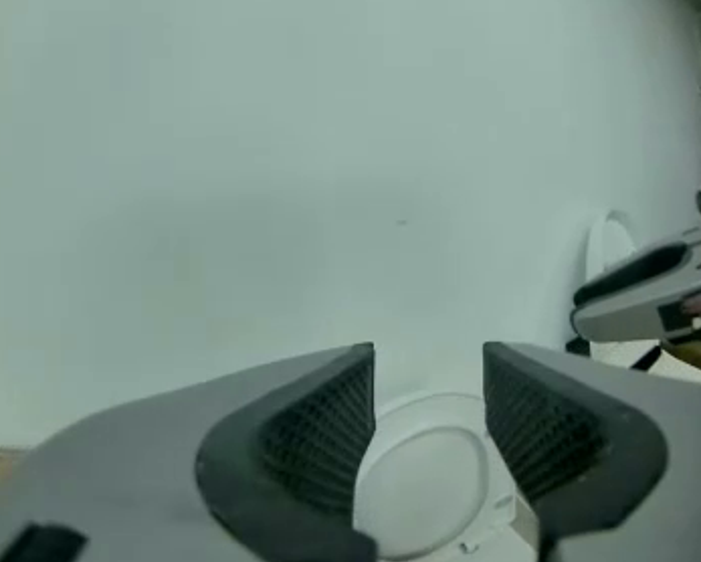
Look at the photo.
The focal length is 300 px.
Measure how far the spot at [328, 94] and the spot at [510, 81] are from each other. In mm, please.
approx 490 mm
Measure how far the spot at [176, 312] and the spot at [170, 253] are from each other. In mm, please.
approx 104 mm
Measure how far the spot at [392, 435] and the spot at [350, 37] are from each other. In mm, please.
approx 710 mm
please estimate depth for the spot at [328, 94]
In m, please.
Somewhere near 0.512 m.
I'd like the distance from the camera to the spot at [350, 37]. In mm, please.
Roughly 485 mm from the viewpoint.
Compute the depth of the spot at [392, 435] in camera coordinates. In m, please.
It's 0.456 m away.
